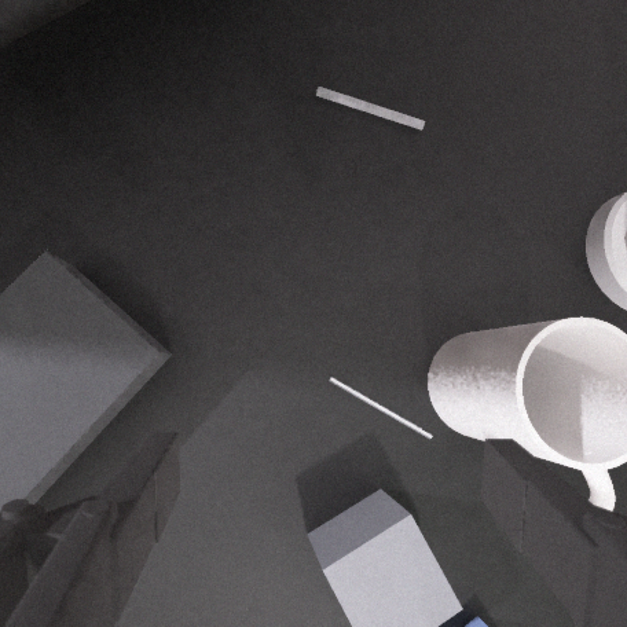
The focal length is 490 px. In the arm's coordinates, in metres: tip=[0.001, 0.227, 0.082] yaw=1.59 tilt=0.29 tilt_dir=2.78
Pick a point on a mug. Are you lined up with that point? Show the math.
Mug: pixel (563, 393)
Going straight down, the gripper lands at: (277, 409)
Gap right in the picture ≈ 0.162 m
Gap up in the picture ≈ 0.014 m
Picture right, in the arm's axes = (cos(yaw), sin(yaw)) = (cos(1.59), sin(1.59)) = (-0.019, 1.000)
Picture up, in the arm's axes = (-sin(yaw), cos(yaw)) = (-1.000, -0.019)
Move = gap right · picture right + gap up · picture up = 0.162 · (-0.019, 1.000) + 0.014 · (-1.000, -0.019) = (-0.017, 0.162) m
Goal = tip + move = (0.001, 0.227) + (-0.017, 0.162) = (-0.016, 0.389) m
Length of the move = √((-0.017)² + 0.162²) = 0.163 m
Lined up (within 0.02 m)? 0.163 ≥ 0.02, so no
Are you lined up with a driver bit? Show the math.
Driver bit: pixel (381, 407)
Going straight down, the gripper lands at: (277, 409)
Gap right in the picture ≈ 0.066 m
Gap up in the picture ≈ 0.003 m
Picture right, in the arm's axes = (cos(yaw), sin(yaw)) = (cos(1.59), sin(1.59)) = (-0.019, 1.000)
Picture up, in the arm's axes = (-sin(yaw), cos(yaw)) = (-1.000, -0.019)
Move = gap right · picture right + gap up · picture up = 0.066 · (-0.019, 1.000) + 0.003 · (-1.000, -0.019) = (-0.004, 0.066) m
Goal = tip + move = (0.001, 0.227) + (-0.004, 0.066) = (-0.003, 0.293) m
Length of the move = √((-0.004)² + 0.066²) = 0.066 m
Lined up (within 0.02 m)? 0.066 ≥ 0.02, so no
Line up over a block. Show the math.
Block: pixel (382, 567)
Going straight down, the gripper lands at: (277, 409)
Gap right in the picture ≈ 0.051 m
Gap up in the picture ≈ -0.072 m
Picture right, in the arm's axes = (cos(yaw), sin(yaw)) = (cos(1.59), sin(1.59)) = (-0.019, 1.000)
Picture up, in the arm's axes = (-sin(yaw), cos(yaw)) = (-1.000, -0.019)
Move = gap right · picture right + gap up · picture up = 0.051 · (-0.019, 1.000) + (-0.072) · (-1.000, -0.019) = (0.071, 0.052) m
Goal = tip + move = (0.001, 0.227) + (0.071, 0.052) = (0.072, 0.279) m
Length of the move = √(0.071² + 0.052²) = 0.088 m
Lined up already (within 0.02 m)? 0.088 ≥ 0.02, so no
